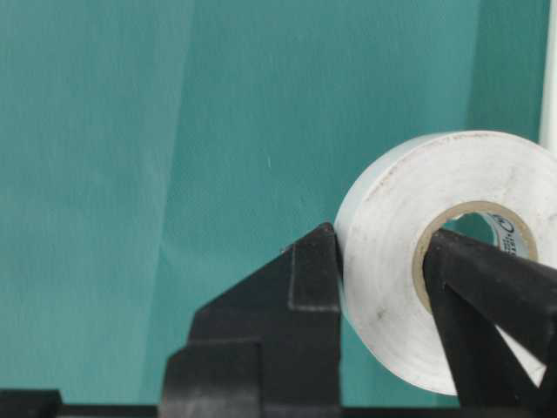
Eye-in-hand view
what depth is the white tape @ (392, 262) at
Answer:
approx. 15.4 cm
how far is the white tape @ (392, 262) from pixel (130, 177) in real life
Answer:
approx. 10.8 cm
depth from camera for pixel (215, 64)
Answer:
approx. 22.1 cm
What's the camera's distance to pixel (104, 47)?
Answer:
approx. 21.1 cm
Need depth of pixel (193, 142) from the camera.
Answer:
approx. 21.9 cm
How far away from the viewer does pixel (183, 198) sit?
Answer:
approx. 21.8 cm
